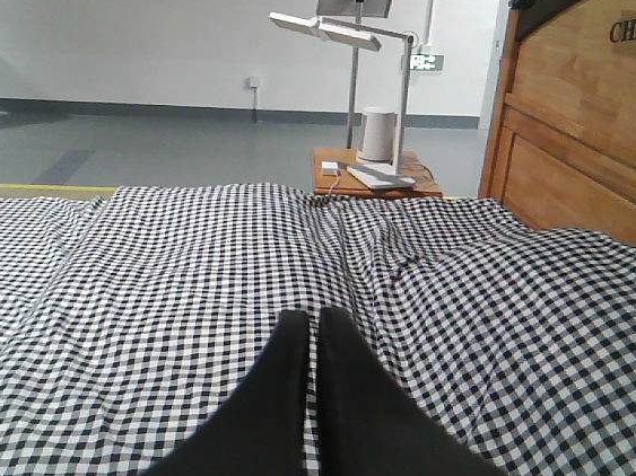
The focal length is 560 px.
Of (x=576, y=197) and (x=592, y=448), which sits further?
(x=576, y=197)

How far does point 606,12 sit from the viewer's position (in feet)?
3.330

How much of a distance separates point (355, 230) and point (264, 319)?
501 millimetres

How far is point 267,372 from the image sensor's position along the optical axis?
0.304 ft

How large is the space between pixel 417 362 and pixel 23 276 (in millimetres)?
789

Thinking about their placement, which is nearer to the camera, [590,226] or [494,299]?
[494,299]

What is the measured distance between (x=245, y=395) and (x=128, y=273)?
97.9 centimetres

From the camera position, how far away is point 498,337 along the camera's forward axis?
2.429ft

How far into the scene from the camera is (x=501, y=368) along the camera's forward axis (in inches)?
27.59

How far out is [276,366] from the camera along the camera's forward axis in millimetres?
95

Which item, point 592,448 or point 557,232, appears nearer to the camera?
point 592,448

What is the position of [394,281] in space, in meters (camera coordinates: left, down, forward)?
(-0.140, 0.079, 1.021)

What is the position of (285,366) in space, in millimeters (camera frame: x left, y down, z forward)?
(5, 21, 94)

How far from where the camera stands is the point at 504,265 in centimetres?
86.2

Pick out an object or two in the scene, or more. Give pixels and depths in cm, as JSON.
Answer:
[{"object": "white lamp", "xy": [336, 28], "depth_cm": 144.0}, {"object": "wooden headboard", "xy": [584, 128], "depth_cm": 111.1}, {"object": "small nightstand", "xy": [330, 174], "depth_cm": 181.8}]

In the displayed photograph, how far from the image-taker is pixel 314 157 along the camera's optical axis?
2.044 m

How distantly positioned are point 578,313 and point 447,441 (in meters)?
0.716

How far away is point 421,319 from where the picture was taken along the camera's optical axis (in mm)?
878
